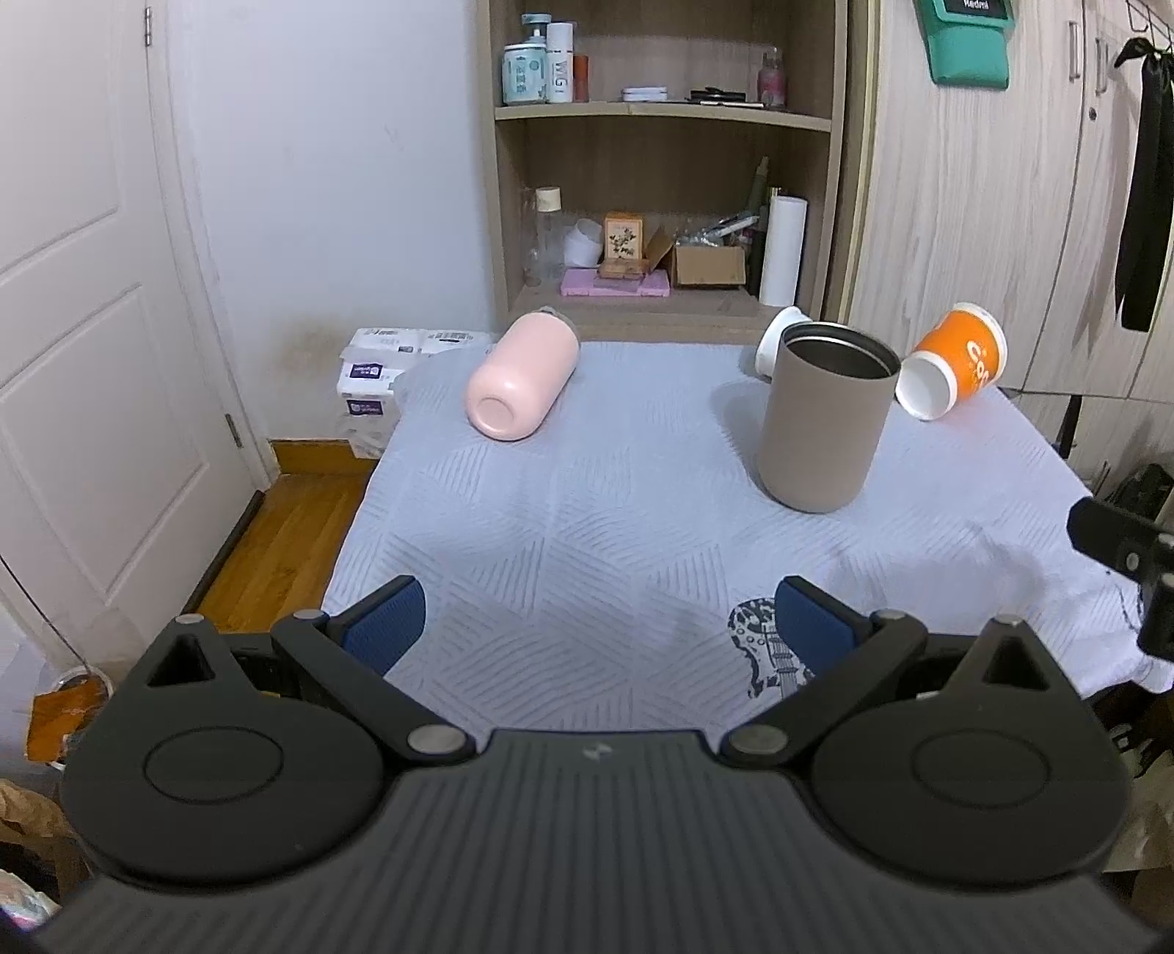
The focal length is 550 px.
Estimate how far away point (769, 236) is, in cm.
76.2
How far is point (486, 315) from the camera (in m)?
1.175
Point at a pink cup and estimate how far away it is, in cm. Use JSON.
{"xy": [523, 384], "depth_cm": 36.3}
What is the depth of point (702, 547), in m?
0.307
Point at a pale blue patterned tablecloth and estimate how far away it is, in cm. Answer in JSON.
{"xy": [588, 514], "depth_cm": 32.8}
